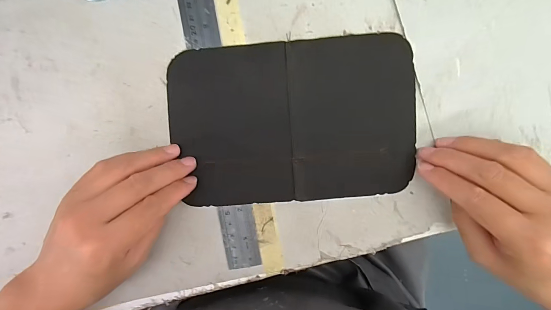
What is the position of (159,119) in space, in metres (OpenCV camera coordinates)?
(-0.098, -0.030, 0.253)

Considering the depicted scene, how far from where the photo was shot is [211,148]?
25.3cm

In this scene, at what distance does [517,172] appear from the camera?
0.204 m

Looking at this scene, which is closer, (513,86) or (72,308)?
(72,308)

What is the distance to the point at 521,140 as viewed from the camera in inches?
9.76

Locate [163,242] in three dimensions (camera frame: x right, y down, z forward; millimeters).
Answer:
(-96, 74, 257)

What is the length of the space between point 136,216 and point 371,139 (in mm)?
188

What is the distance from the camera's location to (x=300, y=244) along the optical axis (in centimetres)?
25.9

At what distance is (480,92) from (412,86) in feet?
0.177

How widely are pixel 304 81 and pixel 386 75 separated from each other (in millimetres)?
66

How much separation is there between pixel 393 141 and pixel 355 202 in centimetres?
5.9

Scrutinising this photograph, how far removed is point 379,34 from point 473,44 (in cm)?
7.3

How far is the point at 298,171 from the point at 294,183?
11mm

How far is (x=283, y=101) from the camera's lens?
249 millimetres

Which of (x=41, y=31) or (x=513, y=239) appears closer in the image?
(x=513, y=239)

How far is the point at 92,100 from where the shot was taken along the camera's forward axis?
0.251m

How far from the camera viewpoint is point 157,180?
22.4 centimetres

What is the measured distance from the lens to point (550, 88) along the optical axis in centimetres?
24.6

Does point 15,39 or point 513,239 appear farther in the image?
point 15,39

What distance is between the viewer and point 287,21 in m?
0.246

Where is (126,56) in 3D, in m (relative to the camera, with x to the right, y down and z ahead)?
(-0.124, -0.082, 0.250)
